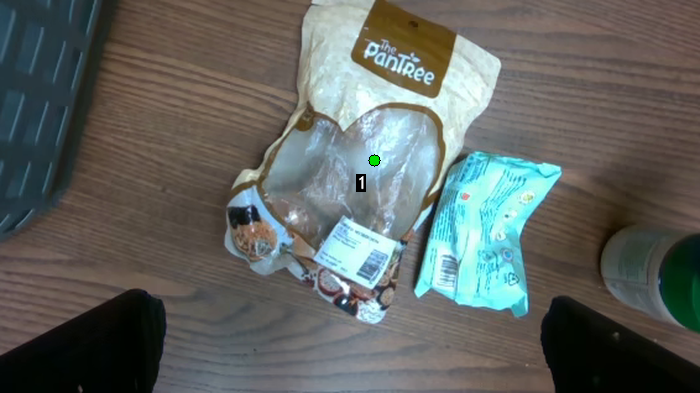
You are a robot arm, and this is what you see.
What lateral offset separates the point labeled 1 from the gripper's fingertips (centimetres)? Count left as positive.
-1.7
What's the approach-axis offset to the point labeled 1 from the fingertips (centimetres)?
18.5
